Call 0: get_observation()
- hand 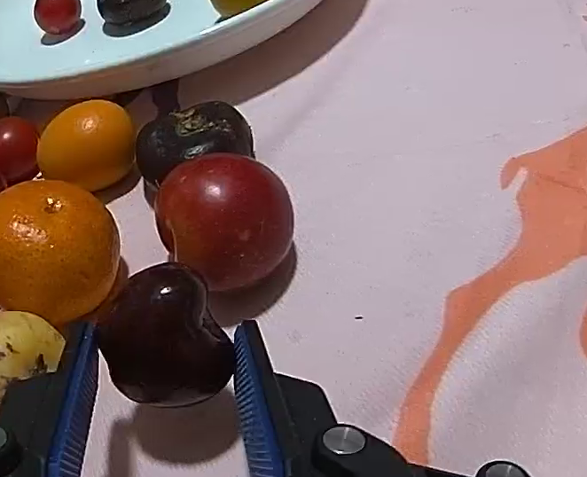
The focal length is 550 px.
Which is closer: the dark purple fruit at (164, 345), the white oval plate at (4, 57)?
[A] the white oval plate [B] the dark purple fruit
B
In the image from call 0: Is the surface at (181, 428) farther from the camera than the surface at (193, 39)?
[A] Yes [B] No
B
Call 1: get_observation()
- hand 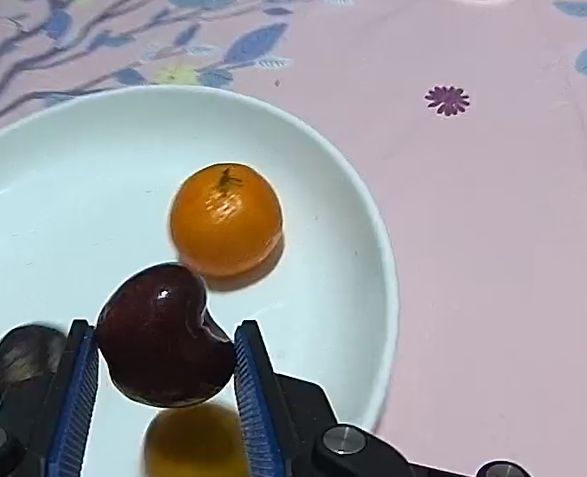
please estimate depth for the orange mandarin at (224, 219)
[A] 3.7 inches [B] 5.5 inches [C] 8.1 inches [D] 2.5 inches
C
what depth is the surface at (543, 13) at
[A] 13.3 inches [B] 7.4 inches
A
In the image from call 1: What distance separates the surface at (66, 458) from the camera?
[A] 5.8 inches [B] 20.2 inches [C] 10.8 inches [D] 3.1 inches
D
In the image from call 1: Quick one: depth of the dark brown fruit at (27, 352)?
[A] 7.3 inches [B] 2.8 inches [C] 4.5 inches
A
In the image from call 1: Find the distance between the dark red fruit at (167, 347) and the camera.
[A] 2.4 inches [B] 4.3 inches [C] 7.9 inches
B
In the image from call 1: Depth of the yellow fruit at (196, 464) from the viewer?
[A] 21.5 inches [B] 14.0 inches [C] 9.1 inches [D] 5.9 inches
D
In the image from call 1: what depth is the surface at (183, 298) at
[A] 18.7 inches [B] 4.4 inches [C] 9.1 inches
B
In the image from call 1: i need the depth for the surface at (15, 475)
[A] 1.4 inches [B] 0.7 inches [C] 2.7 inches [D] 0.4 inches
C
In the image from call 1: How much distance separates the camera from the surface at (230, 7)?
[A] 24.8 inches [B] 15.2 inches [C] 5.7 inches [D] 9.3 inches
B
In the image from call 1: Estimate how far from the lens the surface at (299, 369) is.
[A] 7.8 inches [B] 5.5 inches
A
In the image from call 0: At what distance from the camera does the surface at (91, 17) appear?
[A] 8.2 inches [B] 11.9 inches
B
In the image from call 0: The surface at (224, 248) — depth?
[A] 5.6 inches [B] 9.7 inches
A
